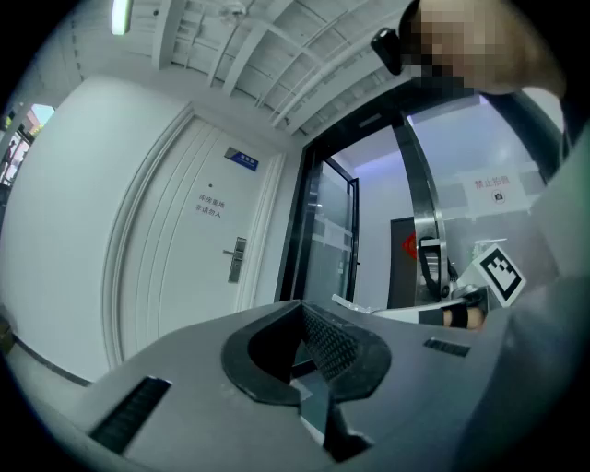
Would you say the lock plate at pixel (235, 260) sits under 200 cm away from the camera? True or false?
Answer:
true
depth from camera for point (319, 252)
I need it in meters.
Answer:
roughly 1.251 m
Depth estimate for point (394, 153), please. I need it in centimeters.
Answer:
roughly 339.3 cm
